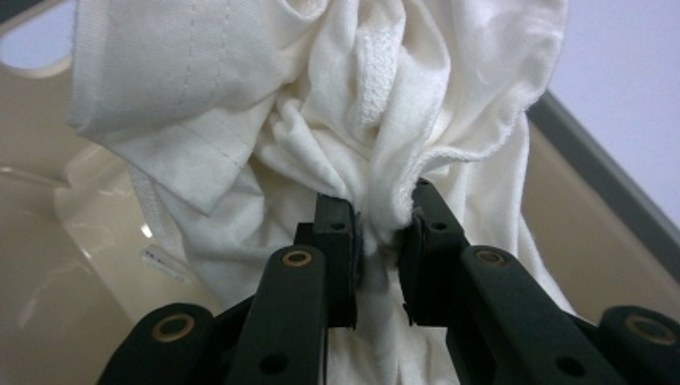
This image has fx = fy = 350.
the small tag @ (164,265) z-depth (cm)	17.6
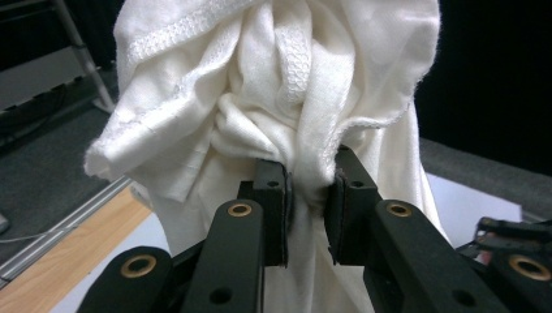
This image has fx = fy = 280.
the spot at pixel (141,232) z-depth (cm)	41.3
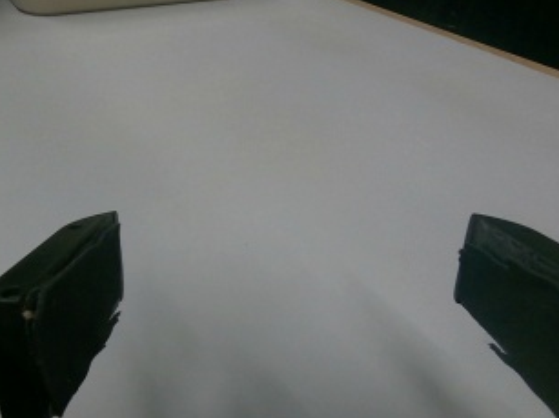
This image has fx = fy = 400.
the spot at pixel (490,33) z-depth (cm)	117.4
